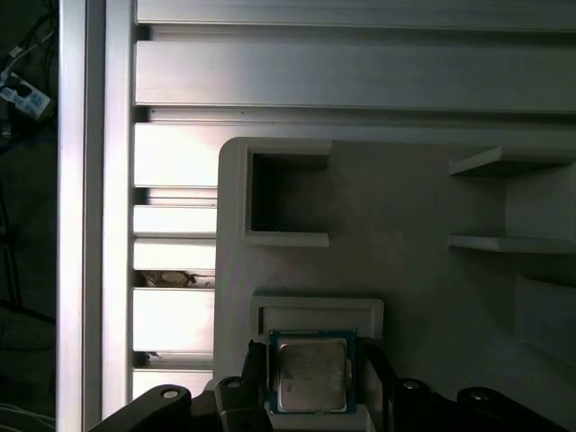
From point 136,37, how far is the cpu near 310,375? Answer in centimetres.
17.8cm
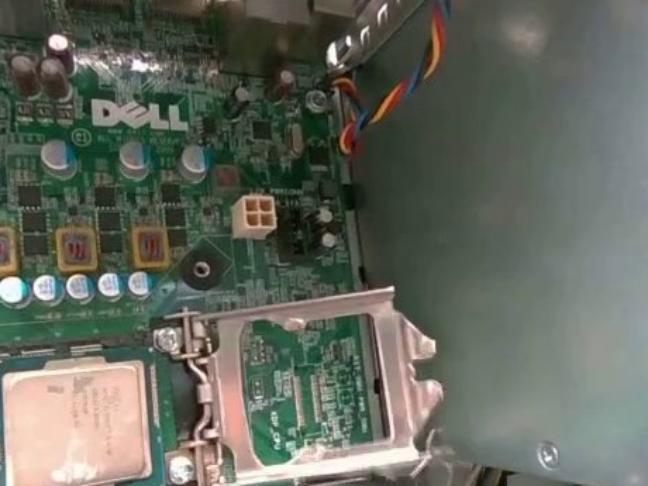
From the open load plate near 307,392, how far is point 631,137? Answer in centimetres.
11.4cm
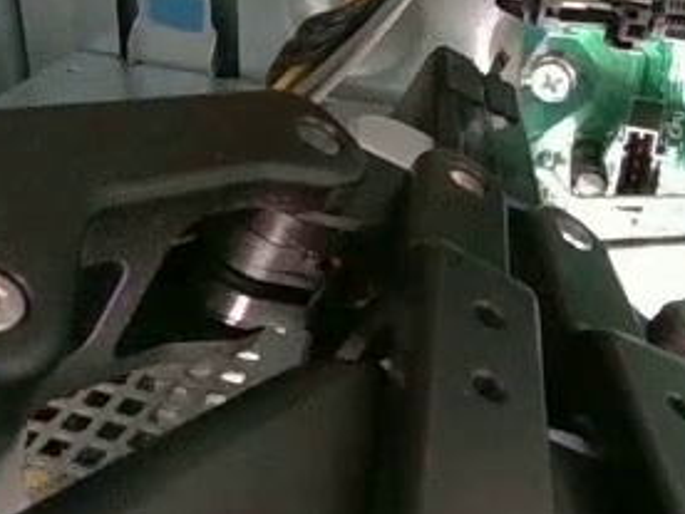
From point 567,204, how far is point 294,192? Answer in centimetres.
7.9cm
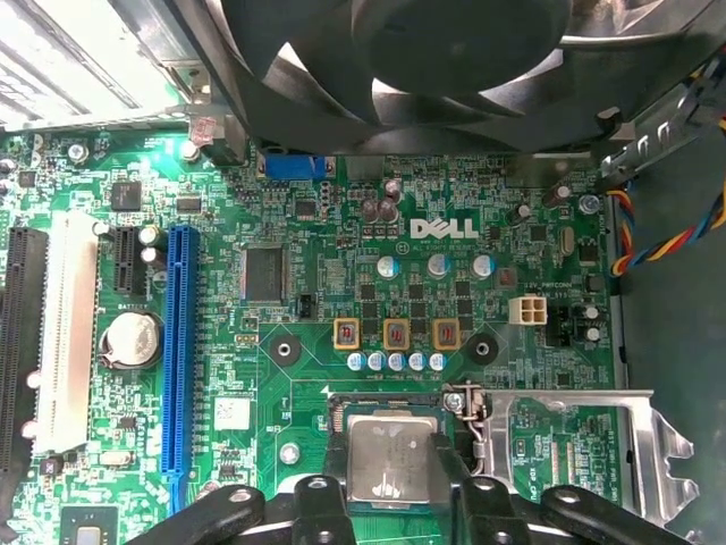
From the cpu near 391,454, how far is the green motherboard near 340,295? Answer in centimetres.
6.0cm
